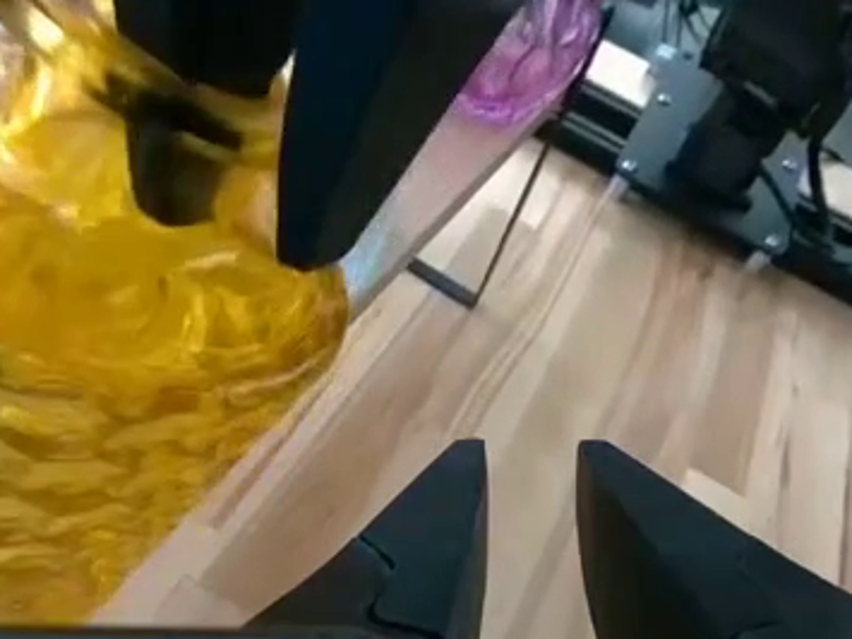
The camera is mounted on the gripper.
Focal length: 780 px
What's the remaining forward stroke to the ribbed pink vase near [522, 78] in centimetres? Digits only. 18.4
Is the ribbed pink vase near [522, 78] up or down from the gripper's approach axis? up
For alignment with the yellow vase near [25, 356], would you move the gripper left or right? left
